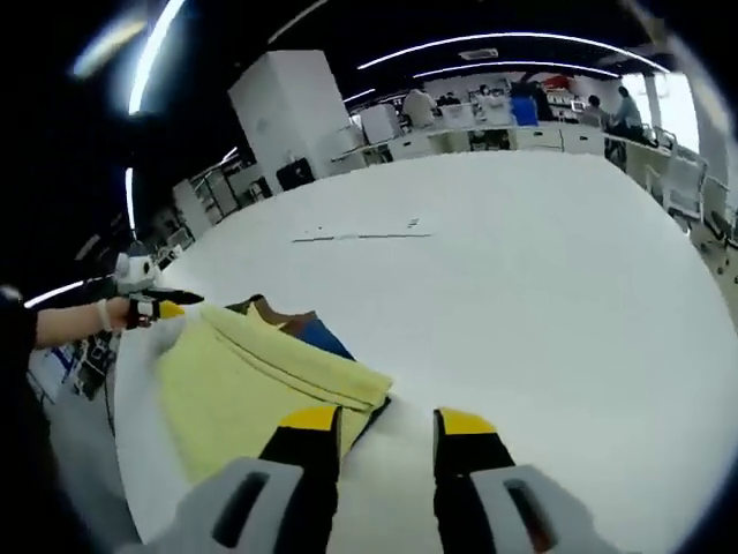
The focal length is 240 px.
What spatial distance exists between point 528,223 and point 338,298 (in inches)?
10.14

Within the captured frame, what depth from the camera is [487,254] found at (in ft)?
0.801

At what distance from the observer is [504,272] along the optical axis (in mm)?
214

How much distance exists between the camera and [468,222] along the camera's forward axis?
12.18 inches

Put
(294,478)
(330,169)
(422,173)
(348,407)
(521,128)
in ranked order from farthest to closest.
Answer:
(330,169), (521,128), (422,173), (348,407), (294,478)

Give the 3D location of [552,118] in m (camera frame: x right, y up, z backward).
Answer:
(3.370, 3.523, -2.972)

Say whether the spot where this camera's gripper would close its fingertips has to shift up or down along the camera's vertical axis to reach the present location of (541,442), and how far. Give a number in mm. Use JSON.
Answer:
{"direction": "down", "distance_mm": 29}

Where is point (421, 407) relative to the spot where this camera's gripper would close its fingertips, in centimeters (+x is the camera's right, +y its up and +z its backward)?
(1.3, -1.7, -1.5)

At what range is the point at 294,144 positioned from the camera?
7.529 feet

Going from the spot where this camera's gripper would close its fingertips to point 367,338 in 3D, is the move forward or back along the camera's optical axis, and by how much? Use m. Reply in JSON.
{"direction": "forward", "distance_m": 0.076}

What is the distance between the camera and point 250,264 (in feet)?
1.469

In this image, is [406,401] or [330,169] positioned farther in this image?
[330,169]

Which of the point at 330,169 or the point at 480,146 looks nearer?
the point at 330,169

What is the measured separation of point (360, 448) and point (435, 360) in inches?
3.16

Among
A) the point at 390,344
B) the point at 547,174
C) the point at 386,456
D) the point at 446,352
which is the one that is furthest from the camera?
the point at 547,174

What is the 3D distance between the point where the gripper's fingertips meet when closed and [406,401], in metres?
0.026

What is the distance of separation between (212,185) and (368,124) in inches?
192.82

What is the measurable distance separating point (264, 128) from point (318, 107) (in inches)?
28.68

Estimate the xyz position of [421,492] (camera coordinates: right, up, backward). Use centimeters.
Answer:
(2.1, -10.8, -10.0)

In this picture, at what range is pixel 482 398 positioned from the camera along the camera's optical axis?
134 millimetres

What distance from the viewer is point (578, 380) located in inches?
4.50

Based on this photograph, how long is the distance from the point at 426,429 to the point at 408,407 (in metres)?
0.020

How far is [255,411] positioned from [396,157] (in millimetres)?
2327

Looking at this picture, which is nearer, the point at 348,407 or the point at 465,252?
the point at 348,407

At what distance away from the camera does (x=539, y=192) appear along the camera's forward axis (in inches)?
13.14

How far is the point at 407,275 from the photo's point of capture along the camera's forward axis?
0.256m

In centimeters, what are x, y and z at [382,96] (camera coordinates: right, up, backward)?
(-3.8, 472.3, -436.4)
